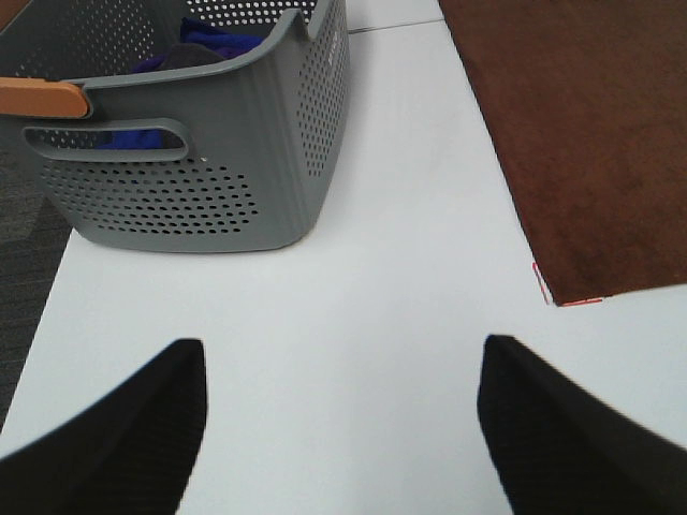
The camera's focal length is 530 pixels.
The distance from the camera to pixel (74,240) is 50.6cm.
Pixel (37,106) sits 33.5cm from the camera.
Depth-wise, pixel (468,49) exceeds pixel (33,384) by 21.3cm.
In this photo, of pixel (624,115) and pixel (148,146), the one closer to the camera is pixel (148,146).
Pixel (41,376) is at a depth of 41.7cm.
